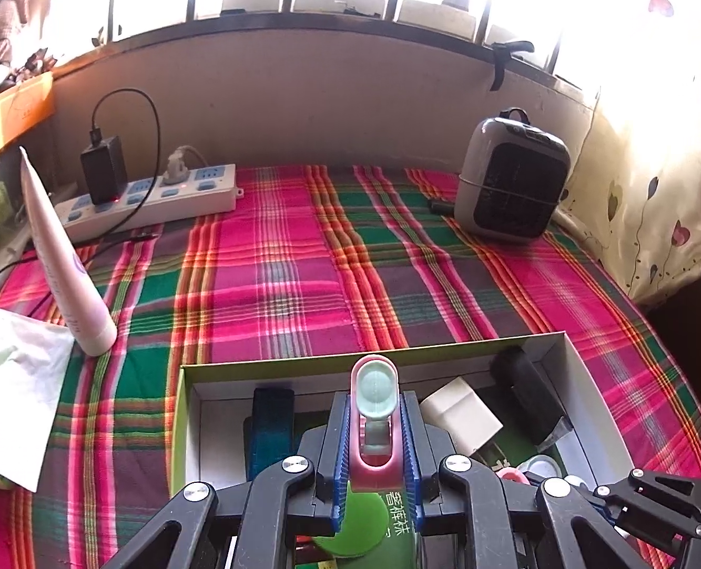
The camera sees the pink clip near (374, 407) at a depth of 4.1 inches.
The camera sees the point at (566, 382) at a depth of 7.2 inches.
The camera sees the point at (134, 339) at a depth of 7.4 inches.
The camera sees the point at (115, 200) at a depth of 11.0 inches.
